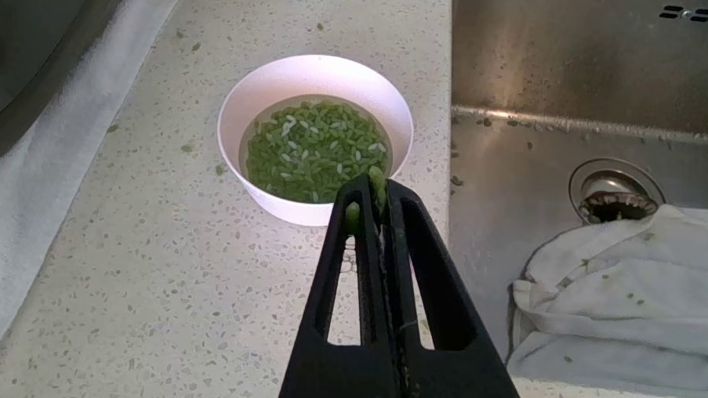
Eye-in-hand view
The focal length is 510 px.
Question: distance from the sink near 611,74 to the counter near 139,286?
(1) 20.7 inches
(2) 10.5 inches
Answer: (1)

Question: distance from the spot at 573,242 to the bowl near 314,150?
(1) 13.4 inches
(2) 2.9 inches
(3) 6.2 inches
Answer: (1)

Question: distance from the spot at 575,302 to the spot at 573,212?
(1) 1.3 inches
(2) 2.4 inches
(3) 8.5 inches
(4) 4.5 inches
Answer: (4)

Question: distance from the spot at 184,334 to the spot at 349,301?
(1) 4.0 inches
(2) 6.5 inches
(3) 2.5 inches
Answer: (1)

Question: distance from the spot at 473,347 to the spot at 433,374?
Answer: 0.3 inches

Question: Guess how far the sink near 611,74 is from the lens.
(1) 22.3 inches
(2) 11.2 inches
(3) 5.7 inches
(4) 44.1 inches
Answer: (1)

Question: Distance of the bowl near 314,150 from the lens?
(1) 8.9 inches
(2) 12.6 inches
(3) 6.3 inches
Answer: (2)

Question: In this photo, does the counter near 139,286 lie less than 30 inches from the point the shot was taken from?
(1) Yes
(2) No
Answer: (1)

